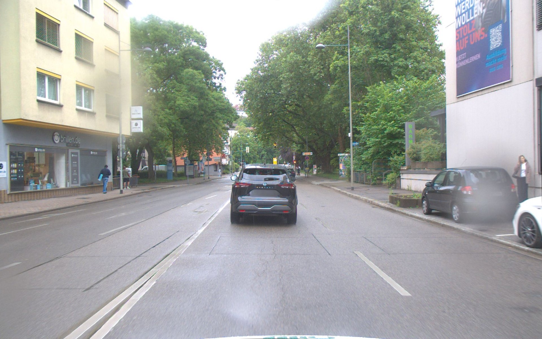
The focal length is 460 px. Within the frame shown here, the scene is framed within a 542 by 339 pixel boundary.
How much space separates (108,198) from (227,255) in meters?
19.3

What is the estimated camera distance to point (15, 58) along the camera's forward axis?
71.0 ft

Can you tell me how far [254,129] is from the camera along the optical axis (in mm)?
78663

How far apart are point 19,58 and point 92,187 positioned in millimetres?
10374

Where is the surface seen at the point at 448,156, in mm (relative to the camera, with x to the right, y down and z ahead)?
(8216, -479, 21669)

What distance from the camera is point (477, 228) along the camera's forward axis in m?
11.0

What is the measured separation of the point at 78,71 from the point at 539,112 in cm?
2358

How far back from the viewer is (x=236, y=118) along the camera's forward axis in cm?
5213

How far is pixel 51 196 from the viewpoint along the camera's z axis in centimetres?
2526

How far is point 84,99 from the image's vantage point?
27.5m

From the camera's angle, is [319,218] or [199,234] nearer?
[199,234]

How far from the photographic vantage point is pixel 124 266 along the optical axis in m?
7.00

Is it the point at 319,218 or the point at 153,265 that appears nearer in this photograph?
the point at 153,265

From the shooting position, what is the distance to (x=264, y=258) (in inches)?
300

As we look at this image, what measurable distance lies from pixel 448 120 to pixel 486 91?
336cm

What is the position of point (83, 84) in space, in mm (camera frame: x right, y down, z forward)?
(-11450, -4660, 27272)

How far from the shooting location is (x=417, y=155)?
25707 millimetres

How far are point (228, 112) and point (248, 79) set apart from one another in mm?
9582

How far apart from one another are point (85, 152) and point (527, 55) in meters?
24.8

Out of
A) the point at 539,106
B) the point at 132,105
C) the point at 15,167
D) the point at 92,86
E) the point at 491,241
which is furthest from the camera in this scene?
the point at 132,105

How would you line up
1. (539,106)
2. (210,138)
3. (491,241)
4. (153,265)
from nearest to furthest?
(153,265) → (491,241) → (539,106) → (210,138)

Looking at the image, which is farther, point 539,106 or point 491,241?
point 539,106

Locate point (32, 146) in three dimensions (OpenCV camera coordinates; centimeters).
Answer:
(-1257, -99, 2354)
